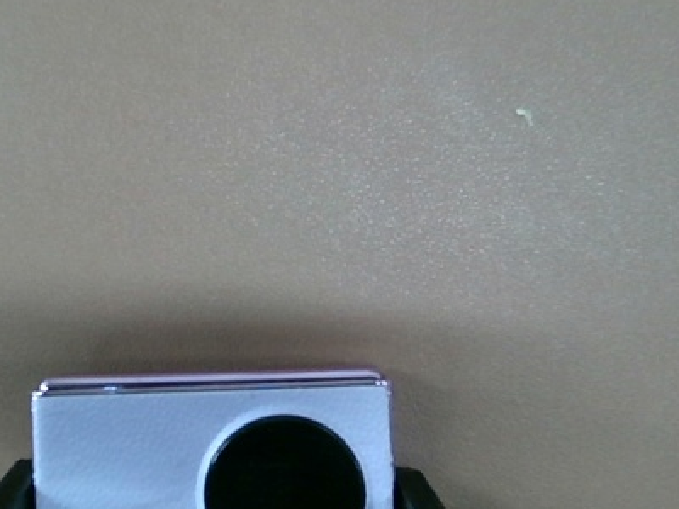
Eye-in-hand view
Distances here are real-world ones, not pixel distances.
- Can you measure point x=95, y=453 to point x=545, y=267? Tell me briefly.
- As the crow flies, point x=95, y=453 to point x=545, y=267 is 4.1 in.
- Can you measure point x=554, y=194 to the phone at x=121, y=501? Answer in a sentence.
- As the crow flies, point x=554, y=194 to the phone at x=121, y=501 is 4.4 in.
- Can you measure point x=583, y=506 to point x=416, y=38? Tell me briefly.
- As the crow flies, point x=583, y=506 to point x=416, y=38 is 4.3 in.
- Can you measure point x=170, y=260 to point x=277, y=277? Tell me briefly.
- As the crow flies, point x=170, y=260 to point x=277, y=277 is 1.0 in.
